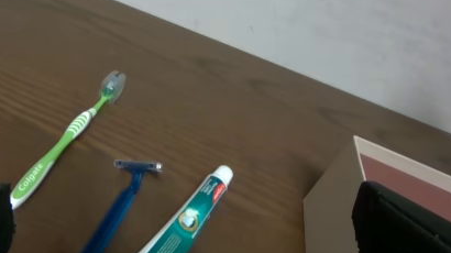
In gripper coordinates, the offset from the fingertips to the blue razor at 102,231 is 5.4 cm to the left, 14.5 cm down and 11.4 cm forward.
The left/right displacement of the green toothbrush at 112,85 relative to the tool tip is 7.1 cm to the left.
The fingertips would come level with the green toothbrush at 112,85 after a forward move of 27.8 cm.
The side offset from the fingertips to the tube at 202,201 works out to 2.2 cm to the right.
